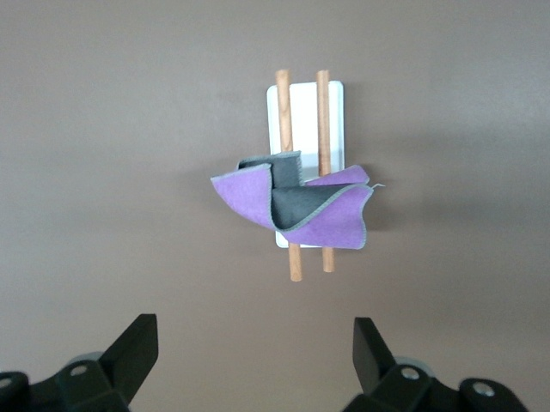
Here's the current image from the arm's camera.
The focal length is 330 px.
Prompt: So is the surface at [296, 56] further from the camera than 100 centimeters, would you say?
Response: no

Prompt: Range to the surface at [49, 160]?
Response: 54.0 centimeters

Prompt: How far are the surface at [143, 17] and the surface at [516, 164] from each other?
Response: 55.8 centimeters

